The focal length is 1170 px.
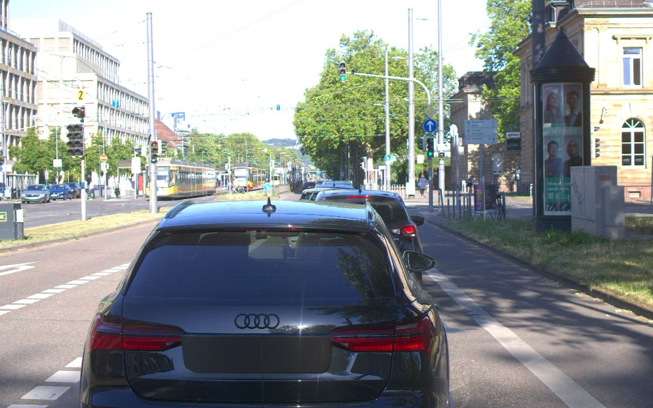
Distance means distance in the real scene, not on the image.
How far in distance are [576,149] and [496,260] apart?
7470 millimetres

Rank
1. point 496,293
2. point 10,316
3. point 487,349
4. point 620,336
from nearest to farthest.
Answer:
point 487,349 < point 620,336 < point 10,316 < point 496,293

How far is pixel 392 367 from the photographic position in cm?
516

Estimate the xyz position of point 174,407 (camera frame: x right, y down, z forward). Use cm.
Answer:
(-67, 90, 516)

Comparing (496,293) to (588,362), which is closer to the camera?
(588,362)

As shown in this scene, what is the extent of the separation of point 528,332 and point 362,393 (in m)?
7.45

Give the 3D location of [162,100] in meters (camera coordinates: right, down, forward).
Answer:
(-7.05, -4.41, 50.28)

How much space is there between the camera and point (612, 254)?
21568 millimetres

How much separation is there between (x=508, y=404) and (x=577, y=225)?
878 inches

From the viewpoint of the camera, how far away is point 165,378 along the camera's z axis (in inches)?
207

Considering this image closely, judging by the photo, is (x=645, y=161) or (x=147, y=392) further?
(x=645, y=161)

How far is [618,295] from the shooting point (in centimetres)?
1554

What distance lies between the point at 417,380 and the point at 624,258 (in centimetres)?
1594

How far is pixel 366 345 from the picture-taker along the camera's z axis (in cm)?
519

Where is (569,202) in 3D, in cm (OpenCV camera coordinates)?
(626, -4, 3008)

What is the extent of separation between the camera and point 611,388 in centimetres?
893

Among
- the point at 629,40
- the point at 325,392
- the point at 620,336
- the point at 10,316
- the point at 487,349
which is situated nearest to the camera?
the point at 325,392

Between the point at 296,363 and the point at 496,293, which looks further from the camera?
the point at 496,293

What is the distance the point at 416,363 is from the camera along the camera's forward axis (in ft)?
17.3

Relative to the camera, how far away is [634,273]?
17897 mm

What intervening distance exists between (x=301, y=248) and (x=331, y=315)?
0.52m

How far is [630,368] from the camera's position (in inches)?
391

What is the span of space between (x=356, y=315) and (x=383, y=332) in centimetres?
17
